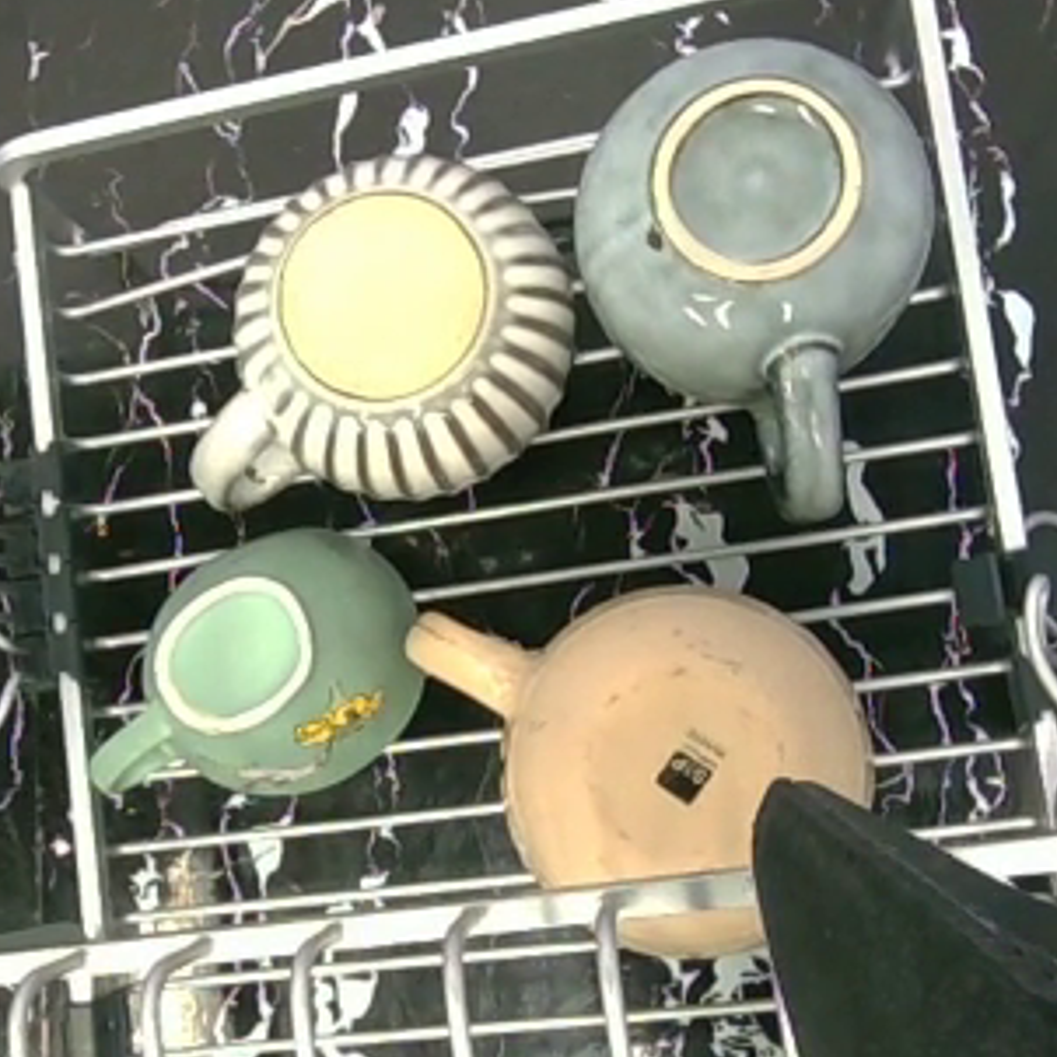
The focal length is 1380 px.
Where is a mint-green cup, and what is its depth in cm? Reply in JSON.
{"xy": [281, 684], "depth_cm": 39.8}
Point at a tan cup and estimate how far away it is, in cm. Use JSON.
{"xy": [680, 701], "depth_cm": 34.9}
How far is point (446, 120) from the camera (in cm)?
50.9
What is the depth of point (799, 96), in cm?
35.1
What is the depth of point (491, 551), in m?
0.493
